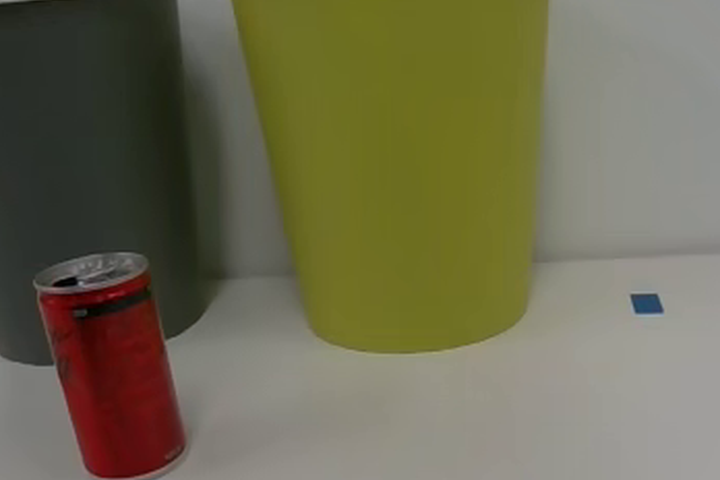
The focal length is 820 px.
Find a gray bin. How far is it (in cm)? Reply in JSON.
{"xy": [61, 166], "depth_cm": 49.5}
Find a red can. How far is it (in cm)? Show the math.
Pixel: (114, 367)
Edge pixels: (87, 258), (134, 478)
Span in the image = √((134 - 87)² + (478 - 258)²) = 225 px
Real span ≈ 11.0 cm
Distance = focal length · real span / span in the image = 820 · 11.0 / 225 = 40.1 cm
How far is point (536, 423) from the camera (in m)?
0.42
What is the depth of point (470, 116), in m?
0.45
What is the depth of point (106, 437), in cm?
38.7
